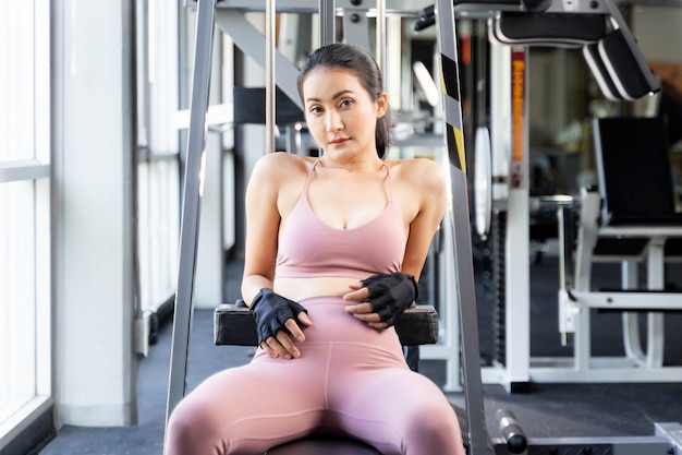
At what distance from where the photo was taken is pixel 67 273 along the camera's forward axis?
3.17 m

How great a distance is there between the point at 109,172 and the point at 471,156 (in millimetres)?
7228

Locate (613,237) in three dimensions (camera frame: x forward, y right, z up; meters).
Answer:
(4.14, 1.20, -0.04)

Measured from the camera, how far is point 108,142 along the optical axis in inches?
125

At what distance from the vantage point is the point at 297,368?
1.56 metres

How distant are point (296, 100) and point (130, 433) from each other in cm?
126

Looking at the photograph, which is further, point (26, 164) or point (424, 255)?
point (26, 164)

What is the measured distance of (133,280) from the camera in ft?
10.8

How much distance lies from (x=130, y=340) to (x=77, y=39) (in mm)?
1033

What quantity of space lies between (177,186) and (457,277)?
14.2ft

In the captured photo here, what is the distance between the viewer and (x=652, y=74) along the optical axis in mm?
3309

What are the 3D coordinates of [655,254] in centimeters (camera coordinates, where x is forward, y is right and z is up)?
(419, 140, -12)

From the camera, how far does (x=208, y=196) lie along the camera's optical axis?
5.88 meters

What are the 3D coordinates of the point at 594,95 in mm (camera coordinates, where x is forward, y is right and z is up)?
(13031, 3510, 1827)

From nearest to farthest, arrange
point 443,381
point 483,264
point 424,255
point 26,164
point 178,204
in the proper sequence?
point 424,255 → point 26,164 → point 443,381 → point 178,204 → point 483,264

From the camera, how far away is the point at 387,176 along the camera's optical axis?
5.93ft

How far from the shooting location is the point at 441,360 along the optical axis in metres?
4.52

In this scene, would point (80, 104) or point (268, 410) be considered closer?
point (268, 410)

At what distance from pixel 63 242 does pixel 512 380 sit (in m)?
1.89

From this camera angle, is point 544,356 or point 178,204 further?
point 178,204

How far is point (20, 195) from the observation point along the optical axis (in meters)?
3.01

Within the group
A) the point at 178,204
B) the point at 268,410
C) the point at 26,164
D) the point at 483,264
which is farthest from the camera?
the point at 483,264

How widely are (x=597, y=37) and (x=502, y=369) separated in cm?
146
